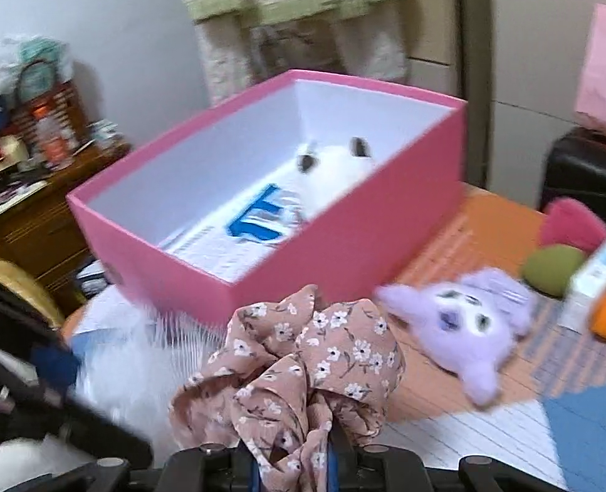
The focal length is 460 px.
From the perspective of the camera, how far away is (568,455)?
9.16 inches

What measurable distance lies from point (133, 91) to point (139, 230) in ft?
4.12

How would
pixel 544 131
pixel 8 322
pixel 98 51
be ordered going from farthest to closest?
1. pixel 98 51
2. pixel 544 131
3. pixel 8 322

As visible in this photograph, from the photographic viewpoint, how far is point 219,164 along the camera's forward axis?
1.533 feet

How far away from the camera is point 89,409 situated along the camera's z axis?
0.15 m

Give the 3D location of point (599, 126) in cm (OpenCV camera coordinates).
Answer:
(58.1, -26.2, 77.2)

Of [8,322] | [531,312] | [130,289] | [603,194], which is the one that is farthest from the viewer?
[603,194]

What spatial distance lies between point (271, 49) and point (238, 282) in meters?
1.49

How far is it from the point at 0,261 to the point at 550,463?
1200 millimetres

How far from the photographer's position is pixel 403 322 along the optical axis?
0.34m

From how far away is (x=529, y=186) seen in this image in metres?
1.11

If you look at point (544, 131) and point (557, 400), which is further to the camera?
point (544, 131)

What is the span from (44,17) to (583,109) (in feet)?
4.74

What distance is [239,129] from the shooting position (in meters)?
0.47

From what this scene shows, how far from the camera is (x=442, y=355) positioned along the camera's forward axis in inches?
11.21

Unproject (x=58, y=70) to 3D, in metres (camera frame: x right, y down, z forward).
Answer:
(-0.704, -0.550, 1.179)

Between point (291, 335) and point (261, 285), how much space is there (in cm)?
11.2

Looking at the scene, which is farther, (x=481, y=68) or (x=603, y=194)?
(x=481, y=68)

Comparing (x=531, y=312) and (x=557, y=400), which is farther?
(x=531, y=312)

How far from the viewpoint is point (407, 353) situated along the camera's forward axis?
1.035 feet

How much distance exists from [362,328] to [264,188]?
1.135 feet

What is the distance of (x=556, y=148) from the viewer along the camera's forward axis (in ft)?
2.72

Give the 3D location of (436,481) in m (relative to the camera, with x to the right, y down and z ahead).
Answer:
(0.028, 0.047, 0.083)
